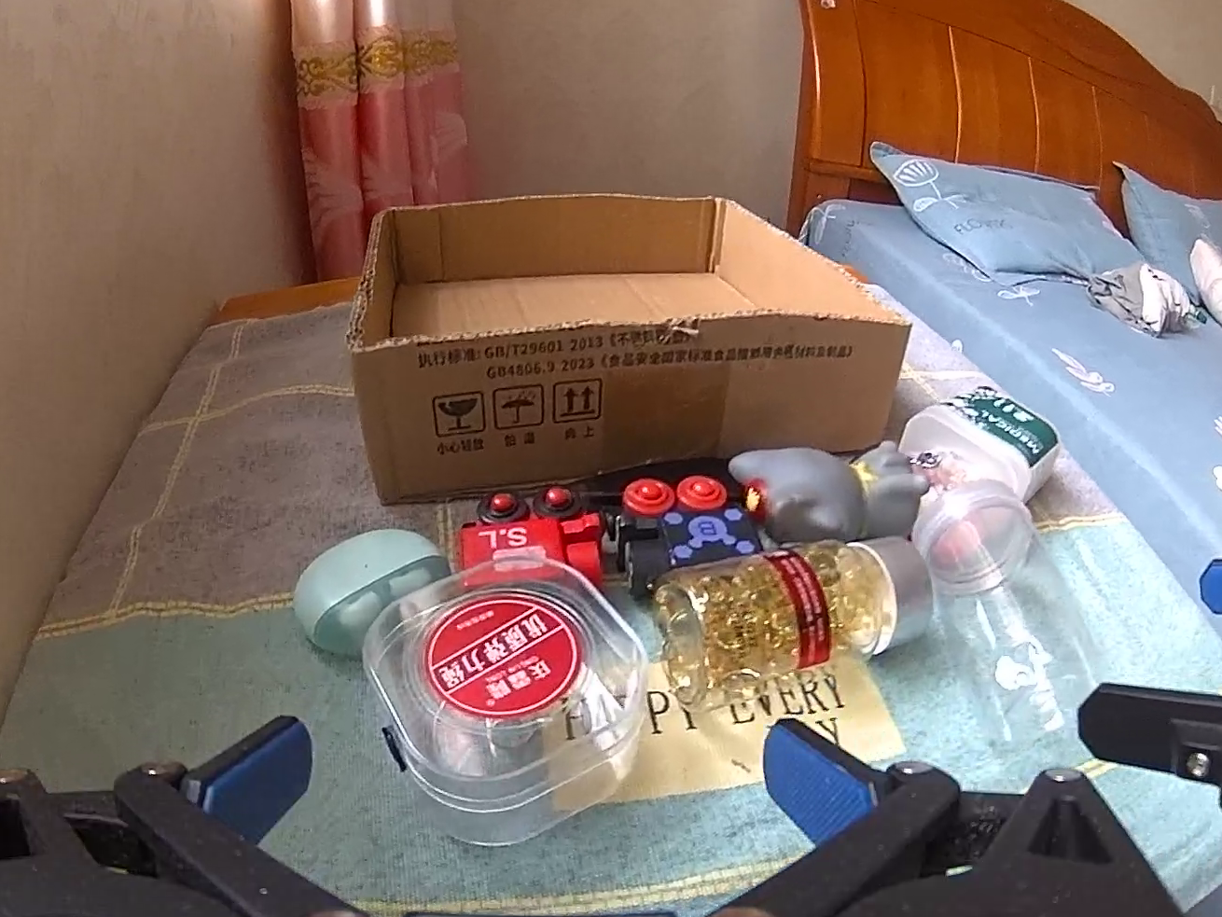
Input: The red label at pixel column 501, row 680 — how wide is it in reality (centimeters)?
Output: 4.6 cm.
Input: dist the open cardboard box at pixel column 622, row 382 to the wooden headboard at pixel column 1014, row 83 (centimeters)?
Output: 167.2 cm.
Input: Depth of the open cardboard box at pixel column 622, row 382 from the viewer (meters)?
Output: 0.278 m.
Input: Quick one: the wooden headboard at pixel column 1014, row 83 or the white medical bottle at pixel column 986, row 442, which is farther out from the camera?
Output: The wooden headboard.
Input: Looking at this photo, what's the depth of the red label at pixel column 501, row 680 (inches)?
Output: 7.4 in.
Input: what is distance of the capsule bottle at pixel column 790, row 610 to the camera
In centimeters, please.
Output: 20.0 cm.
